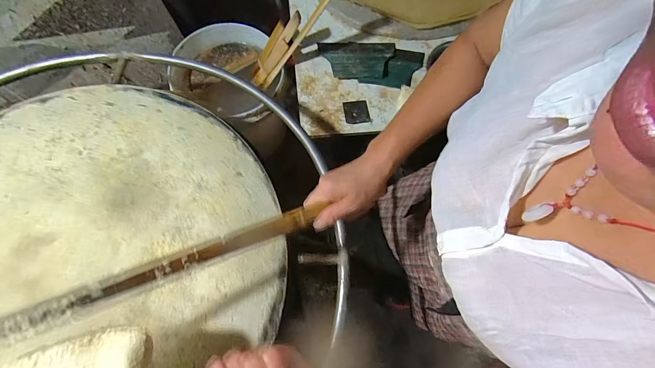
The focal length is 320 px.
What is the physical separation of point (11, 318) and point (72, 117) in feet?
1.270

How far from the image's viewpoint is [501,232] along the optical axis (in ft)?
0.859

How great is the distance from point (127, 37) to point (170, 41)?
111 mm

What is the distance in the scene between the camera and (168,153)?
0.546 metres

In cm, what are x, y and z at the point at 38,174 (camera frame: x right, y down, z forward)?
(-47.6, -1.6, 52.8)

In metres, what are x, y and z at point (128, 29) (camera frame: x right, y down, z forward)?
(-0.515, -0.401, 0.830)

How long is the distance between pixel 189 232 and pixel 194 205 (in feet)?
0.148

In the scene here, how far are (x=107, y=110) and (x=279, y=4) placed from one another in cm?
130.3

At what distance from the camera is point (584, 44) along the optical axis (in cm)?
21.8

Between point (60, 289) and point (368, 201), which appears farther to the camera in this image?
point (60, 289)

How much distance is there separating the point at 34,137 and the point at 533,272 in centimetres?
74.5

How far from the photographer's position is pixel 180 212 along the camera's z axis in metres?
0.514

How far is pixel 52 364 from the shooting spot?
32.9 centimetres

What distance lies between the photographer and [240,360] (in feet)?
0.952

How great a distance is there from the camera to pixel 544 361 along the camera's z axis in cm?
23.3

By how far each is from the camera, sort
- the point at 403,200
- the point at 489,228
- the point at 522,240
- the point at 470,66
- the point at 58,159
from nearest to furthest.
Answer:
the point at 522,240 < the point at 489,228 < the point at 470,66 < the point at 58,159 < the point at 403,200

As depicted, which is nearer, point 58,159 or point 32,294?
point 32,294

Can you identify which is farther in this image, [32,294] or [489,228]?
[32,294]

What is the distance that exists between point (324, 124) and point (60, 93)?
511 mm

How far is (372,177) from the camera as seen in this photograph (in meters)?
0.411

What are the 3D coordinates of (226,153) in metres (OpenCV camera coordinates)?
(-0.173, -0.052, 0.548)

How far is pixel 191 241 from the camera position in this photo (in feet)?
1.636

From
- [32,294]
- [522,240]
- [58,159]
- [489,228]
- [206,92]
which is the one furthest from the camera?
[206,92]
